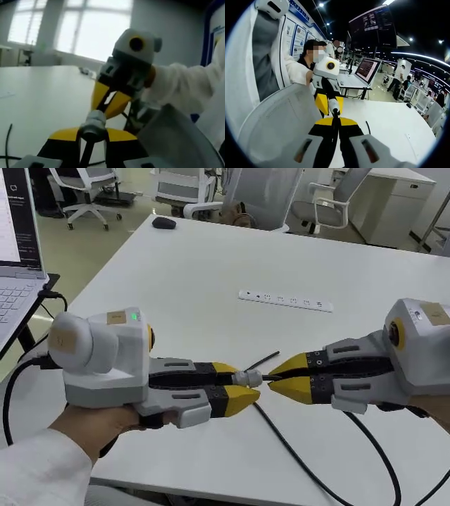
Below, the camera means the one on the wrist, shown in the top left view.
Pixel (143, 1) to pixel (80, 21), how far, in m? 1.43 m
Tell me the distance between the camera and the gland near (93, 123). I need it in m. 0.11 m
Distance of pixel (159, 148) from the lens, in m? 0.26 m
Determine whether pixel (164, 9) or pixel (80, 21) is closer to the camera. pixel (164, 9)
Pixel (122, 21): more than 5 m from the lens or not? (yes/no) no
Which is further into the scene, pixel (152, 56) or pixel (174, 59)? pixel (174, 59)
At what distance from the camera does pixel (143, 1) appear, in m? 2.12 m
